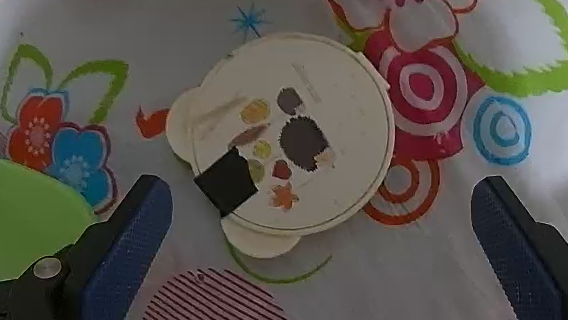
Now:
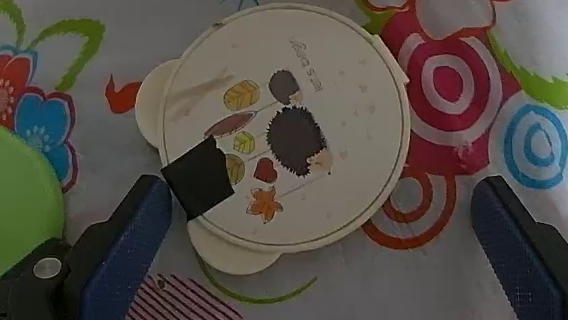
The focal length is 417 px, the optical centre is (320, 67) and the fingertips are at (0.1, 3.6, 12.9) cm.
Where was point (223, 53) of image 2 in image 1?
[236, 78]
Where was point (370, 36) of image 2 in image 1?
[355, 54]
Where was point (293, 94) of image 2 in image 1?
[297, 107]
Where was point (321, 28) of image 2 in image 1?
[315, 51]
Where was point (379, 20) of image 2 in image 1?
[360, 39]
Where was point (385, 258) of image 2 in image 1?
[385, 233]
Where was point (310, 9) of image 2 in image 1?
[304, 37]
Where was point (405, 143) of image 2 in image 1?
[391, 138]
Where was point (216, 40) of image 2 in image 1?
[229, 68]
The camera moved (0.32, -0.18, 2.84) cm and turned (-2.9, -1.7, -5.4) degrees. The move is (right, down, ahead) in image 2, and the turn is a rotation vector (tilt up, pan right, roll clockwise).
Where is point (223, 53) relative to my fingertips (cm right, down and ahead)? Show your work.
In image 1: (236, 78)
Lens distortion: small
With the camera's turn undone = (236, 78) rotated by (2.9, 1.7, 5.4) degrees = (249, 50)
Shift in x = 249 - 223 = 26 px
Pixels from centre = 249 - 320 = -71 px
Depth = (focal length * move right - pixels from centre * move ahead) / shift = (417 * 0.32 - (-71) * 2.84) / 26 = (133.44 - (-201.64)) / 26 = 335.08 / 26 = 12.9 cm
Right of the camera = (x - centre x) * depth / focal length = (223 - 320) * 12.9 / 417 = -3.0 cm
Down from the camera = (y - centre y) * depth / focal length = (53 - 67) * 12.9 / 417 = -0.4 cm
Offset = (right, down, depth) - fingertips = (-3.0, -0.4, 12.9) - (0.1, 3.6, 12.9) = (-3.1, -4.0, 0.0) cm
If I closed now, would that point be between the fingertips? no
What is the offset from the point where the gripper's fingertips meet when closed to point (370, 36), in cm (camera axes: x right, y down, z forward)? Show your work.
In image 1: (355, 54)
Lens distortion: small
With the camera's turn undone = (355, 54) rotated by (2.9, 1.7, 5.4) degrees = (370, 37)
Shift in y = 37 - 36 = 1 px, too small to triangulate
Depth: about 12.3 cm
Right of the camera = (x - centre x) * depth / focal length = (370 - 320) * 12.3 / 417 = 1.5 cm
Down from the camera = (y - centre y) * depth / focal length = (36 - 67) * 12.3 / 417 = -0.9 cm
Offset = (right, down, depth) - fingertips = (1.5, -0.9, 12.3) - (0.1, 3.6, 12.9) = (1.4, -4.5, -0.6) cm
If I closed now, would that point be between the fingertips? no
